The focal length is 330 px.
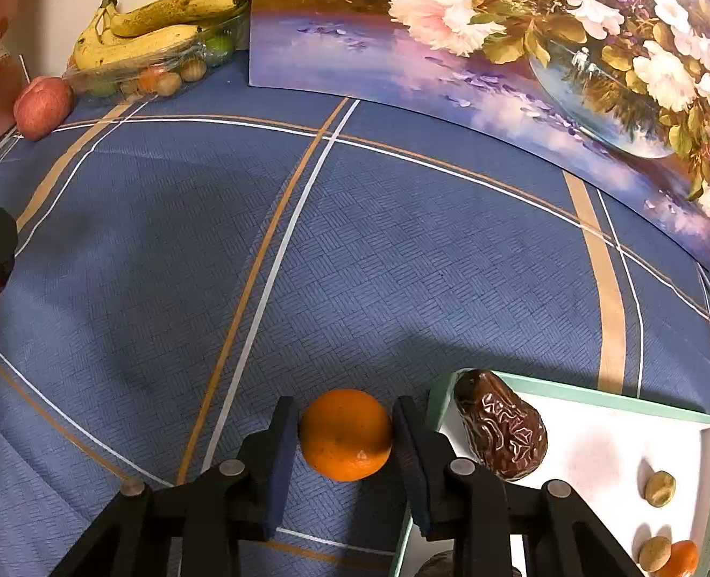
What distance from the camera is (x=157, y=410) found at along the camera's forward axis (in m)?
0.122

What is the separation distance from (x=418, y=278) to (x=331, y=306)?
4.7 centimetres

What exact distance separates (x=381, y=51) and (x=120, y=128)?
9.05 inches

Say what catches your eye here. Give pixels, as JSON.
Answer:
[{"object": "small orange", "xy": [680, 565]}]

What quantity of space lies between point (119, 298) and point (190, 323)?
0.158 ft

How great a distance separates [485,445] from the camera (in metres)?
0.104

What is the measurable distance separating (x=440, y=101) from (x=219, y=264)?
0.698 feet

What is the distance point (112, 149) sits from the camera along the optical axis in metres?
0.199

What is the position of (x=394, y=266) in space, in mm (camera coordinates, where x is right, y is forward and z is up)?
(20, 167, 11)

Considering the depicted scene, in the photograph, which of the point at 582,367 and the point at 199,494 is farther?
the point at 582,367

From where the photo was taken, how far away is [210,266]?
15.7cm

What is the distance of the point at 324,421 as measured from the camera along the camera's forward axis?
10.8 cm

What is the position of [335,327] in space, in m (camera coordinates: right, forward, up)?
(-0.009, 0.149, -0.018)

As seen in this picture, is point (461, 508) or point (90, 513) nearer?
point (461, 508)

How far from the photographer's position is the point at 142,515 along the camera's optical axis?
0.049 metres

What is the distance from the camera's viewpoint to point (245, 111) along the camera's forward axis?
0.737 ft

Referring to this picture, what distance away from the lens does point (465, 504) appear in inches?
2.46

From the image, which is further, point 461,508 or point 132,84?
point 132,84
